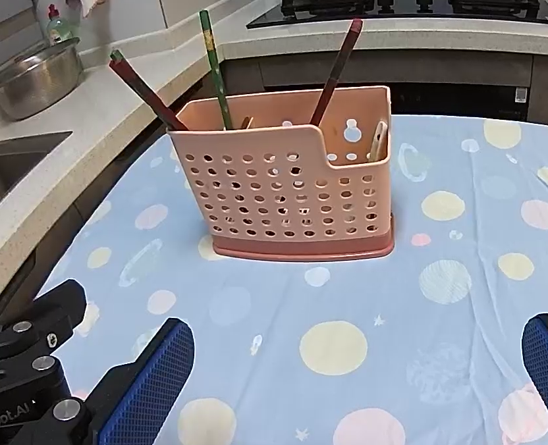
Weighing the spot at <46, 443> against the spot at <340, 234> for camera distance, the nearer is the spot at <46, 443>.
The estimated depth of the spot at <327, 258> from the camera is 37.7 cm.
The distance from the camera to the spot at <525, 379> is 24.0 cm.
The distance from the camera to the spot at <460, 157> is 44.8 cm.
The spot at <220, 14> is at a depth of 106.5 cm.
